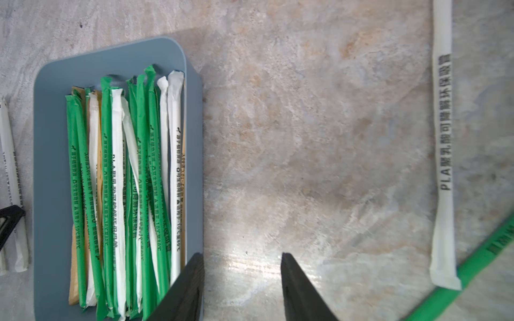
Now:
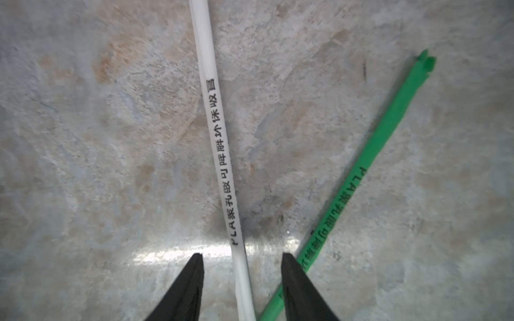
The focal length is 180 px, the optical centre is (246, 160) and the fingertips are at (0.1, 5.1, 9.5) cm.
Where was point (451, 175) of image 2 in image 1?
out of view
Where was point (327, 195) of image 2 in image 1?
out of view
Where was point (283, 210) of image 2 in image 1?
[496, 170]
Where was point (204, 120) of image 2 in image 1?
[427, 87]
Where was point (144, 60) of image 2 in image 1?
[381, 43]
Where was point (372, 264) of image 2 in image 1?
out of view
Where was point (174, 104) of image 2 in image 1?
[400, 75]
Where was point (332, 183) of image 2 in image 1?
out of view
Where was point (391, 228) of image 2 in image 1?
out of view
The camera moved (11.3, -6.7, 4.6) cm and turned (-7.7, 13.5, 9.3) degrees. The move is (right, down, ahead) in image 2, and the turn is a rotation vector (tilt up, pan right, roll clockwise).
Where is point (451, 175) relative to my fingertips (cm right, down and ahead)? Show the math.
Match in image 1: out of view, so can't triangulate
Estimated depth ≈ 10.6 cm
Right of the camera = (x − centre x) × depth ÷ focal length = (451 − 246) × 10.6 ÷ 180 = 12.1 cm
Down from the camera = (y − centre y) × depth ÷ focal length = (175 − 160) × 10.6 ÷ 180 = 0.9 cm
From the fingertips = (right, down, depth) − fingertips = (12.1, 0.9, 10.6) − (0.1, 5.1, 9.5) = (12.0, -4.2, 1.1) cm
Would closing now pinch that exact spot? no
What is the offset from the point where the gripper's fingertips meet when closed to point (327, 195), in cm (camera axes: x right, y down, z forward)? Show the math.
Match in image 1: out of view, so can't triangulate
Estimated depth ≈ 11.0 cm
Right of the camera = (x − centre x) × depth ÷ focal length = (327 − 246) × 11.0 ÷ 180 = 5.0 cm
Down from the camera = (y − centre y) × depth ÷ focal length = (195 − 160) × 11.0 ÷ 180 = 2.1 cm
From the fingertips = (right, down, depth) − fingertips = (5.0, 2.1, 11.0) − (0.1, 5.1, 9.5) = (4.9, -3.0, 1.5) cm
Would closing now pinch that exact spot? no
